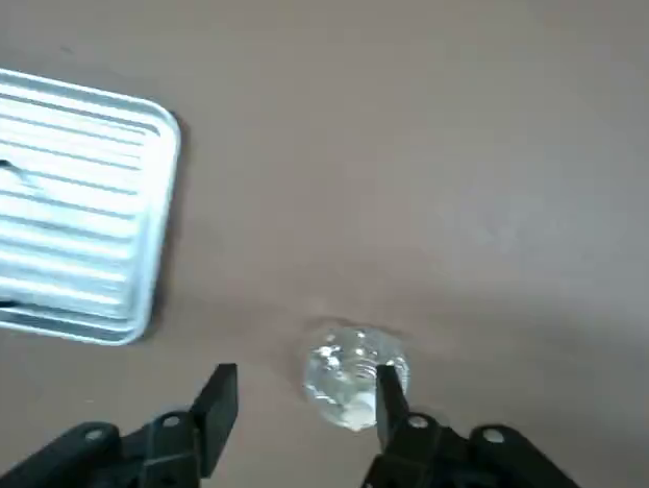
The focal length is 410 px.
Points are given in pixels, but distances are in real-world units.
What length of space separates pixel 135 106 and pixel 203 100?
0.053m

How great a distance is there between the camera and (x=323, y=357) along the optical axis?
335mm

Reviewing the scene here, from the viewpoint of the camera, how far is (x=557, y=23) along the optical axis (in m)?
0.330

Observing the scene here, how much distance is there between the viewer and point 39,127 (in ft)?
1.066

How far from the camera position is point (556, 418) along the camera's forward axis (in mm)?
353

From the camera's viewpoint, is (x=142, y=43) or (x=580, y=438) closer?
(x=142, y=43)

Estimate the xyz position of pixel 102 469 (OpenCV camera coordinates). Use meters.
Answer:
(-0.053, 0.054, 0.095)

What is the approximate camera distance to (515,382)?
350 millimetres

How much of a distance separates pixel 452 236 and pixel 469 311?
0.067 metres

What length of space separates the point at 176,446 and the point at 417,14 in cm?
34.8

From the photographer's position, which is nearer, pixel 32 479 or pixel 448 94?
pixel 32 479

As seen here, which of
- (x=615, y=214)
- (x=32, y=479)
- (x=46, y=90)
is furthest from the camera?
(x=615, y=214)

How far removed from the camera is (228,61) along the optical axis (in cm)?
32.7

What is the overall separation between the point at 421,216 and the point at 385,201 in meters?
0.032

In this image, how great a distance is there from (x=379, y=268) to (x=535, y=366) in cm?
16.5

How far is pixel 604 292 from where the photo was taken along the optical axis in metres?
0.346

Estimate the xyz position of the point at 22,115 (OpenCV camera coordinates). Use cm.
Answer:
(-24.1, -10.3, 32.4)

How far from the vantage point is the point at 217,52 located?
32.6 cm

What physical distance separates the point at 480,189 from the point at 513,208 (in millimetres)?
32

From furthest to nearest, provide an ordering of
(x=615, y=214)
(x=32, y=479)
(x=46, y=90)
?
1. (x=615, y=214)
2. (x=46, y=90)
3. (x=32, y=479)

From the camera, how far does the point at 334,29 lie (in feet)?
1.072

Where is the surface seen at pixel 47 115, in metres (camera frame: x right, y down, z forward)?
(-0.221, -0.103, 0.324)

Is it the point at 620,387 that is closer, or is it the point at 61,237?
the point at 61,237
